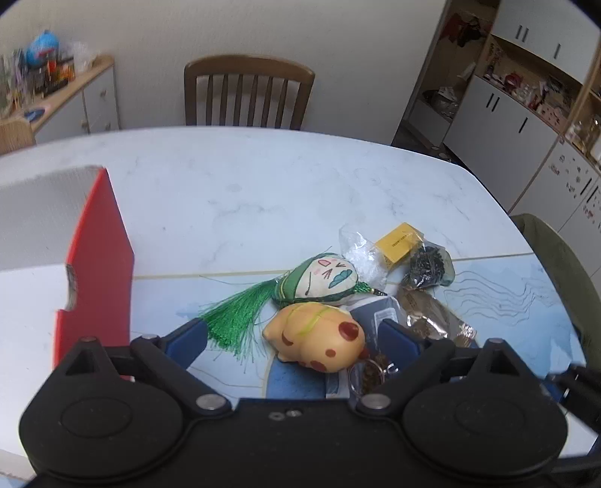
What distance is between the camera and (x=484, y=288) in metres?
0.316

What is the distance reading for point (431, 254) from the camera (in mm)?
287

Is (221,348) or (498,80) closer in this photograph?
(221,348)

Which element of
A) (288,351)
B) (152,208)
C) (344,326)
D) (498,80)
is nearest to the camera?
(344,326)

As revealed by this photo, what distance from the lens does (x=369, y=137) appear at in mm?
1231

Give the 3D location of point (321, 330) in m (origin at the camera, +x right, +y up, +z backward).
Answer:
(0.017, -0.047, -0.171)

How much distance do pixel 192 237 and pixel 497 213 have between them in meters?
0.560

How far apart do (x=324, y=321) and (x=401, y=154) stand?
454 mm

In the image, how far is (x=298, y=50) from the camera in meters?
0.848

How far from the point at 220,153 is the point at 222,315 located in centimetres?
26.0

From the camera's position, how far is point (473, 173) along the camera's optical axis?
1.962 m

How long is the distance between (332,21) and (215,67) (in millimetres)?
479

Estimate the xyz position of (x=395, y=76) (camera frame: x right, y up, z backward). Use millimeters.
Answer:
(441, 787, -987)

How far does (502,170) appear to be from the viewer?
1.650 m

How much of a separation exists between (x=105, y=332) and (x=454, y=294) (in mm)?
351

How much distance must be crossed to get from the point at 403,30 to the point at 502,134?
4.568ft

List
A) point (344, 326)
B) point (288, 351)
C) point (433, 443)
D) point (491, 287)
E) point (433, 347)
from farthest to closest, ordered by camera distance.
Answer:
point (491, 287) > point (288, 351) > point (344, 326) > point (433, 347) > point (433, 443)

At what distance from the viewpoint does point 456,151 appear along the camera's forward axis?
2091mm

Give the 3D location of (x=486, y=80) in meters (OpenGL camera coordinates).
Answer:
(1.622, 1.488, -1.588)

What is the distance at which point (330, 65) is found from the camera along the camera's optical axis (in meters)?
0.915

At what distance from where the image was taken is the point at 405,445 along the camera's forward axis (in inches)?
1.74

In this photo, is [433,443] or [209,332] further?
[209,332]

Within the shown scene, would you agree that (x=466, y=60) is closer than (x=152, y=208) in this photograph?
No
